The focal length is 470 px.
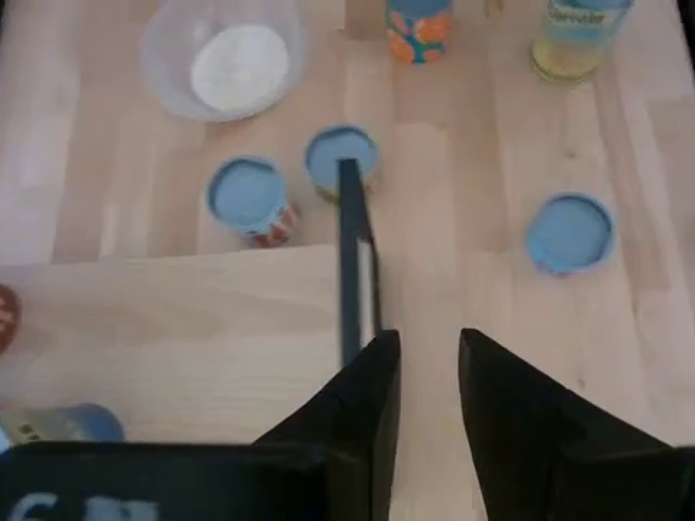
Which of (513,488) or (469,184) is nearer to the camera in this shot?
(513,488)

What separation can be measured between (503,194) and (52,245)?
421mm

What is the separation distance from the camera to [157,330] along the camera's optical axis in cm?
37.4

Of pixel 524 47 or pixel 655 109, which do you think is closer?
pixel 655 109

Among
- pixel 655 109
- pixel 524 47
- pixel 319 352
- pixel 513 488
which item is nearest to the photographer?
pixel 513 488

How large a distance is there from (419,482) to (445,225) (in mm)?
213

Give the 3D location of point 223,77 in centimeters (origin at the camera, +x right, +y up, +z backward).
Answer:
(-12.0, 17.9, -46.9)

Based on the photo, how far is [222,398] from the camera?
35.3cm

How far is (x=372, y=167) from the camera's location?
399 mm

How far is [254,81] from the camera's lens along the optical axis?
0.462 metres

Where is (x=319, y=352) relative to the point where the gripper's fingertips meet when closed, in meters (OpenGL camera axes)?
(-0.039, -0.048, -0.243)

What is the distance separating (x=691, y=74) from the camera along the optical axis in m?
0.416

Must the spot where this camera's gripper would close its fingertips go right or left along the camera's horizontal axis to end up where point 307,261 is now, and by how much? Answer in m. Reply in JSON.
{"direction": "left", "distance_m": 0.049}

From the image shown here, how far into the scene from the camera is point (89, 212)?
46.5 cm

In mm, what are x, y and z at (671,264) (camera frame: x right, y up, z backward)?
(273, -3, -372)

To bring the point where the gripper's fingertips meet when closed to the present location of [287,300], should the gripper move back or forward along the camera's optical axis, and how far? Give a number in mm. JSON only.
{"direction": "forward", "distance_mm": 257}

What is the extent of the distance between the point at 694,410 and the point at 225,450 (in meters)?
0.426

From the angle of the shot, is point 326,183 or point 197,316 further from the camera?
point 326,183

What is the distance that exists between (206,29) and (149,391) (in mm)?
344

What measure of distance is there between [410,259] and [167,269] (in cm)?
20.0

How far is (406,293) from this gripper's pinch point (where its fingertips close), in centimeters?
29.2

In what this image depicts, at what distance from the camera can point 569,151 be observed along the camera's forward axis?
1.348 feet

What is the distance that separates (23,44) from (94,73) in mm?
97

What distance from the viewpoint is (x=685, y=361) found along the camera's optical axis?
1.152 ft

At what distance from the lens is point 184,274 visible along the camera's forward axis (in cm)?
38.3

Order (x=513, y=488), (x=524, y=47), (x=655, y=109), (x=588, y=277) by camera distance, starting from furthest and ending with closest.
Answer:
(x=524, y=47) > (x=655, y=109) > (x=588, y=277) > (x=513, y=488)

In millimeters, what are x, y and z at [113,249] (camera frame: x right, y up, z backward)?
(-215, 10, -450)
